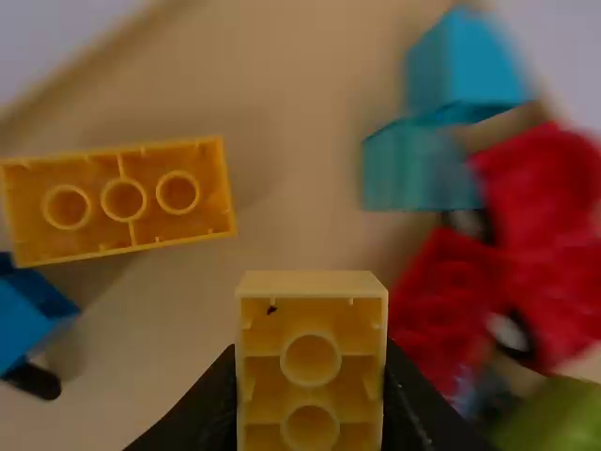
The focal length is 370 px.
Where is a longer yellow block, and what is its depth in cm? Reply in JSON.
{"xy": [151, 221], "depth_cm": 12.3}
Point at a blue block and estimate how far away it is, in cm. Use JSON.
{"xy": [20, 319], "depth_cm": 10.6}
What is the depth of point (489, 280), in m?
0.138
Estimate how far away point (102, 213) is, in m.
0.120
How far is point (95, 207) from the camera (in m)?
0.118
